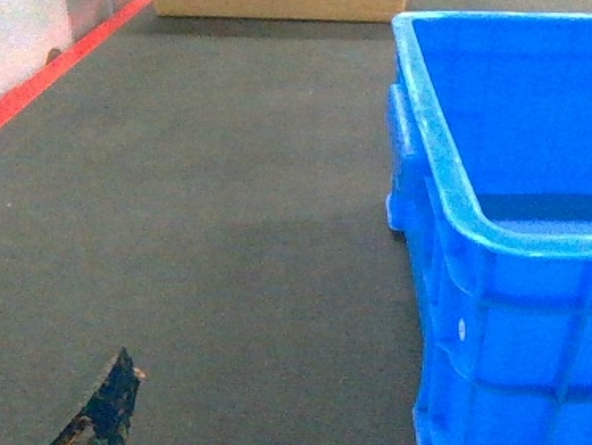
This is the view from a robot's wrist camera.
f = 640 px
Please tell me whether pixel x=442, y=56 or pixel x=191, y=126 is farther from the camera. pixel x=191, y=126
Find the real distance, not the image one, between pixel x=442, y=56 and pixel x=556, y=119. roughly 117 mm
quick q: pixel x=407, y=353 under 200 mm from the cam? Answer yes or no. no
Is pixel x=288, y=188 nearer to the camera than pixel x=556, y=119, or the other way round? pixel x=556, y=119
Between pixel x=115, y=398 and pixel x=59, y=366, what's closest to the camera? pixel x=115, y=398
Please estimate how far pixel x=59, y=366 lies from pixel x=191, y=126. roughly 413 mm
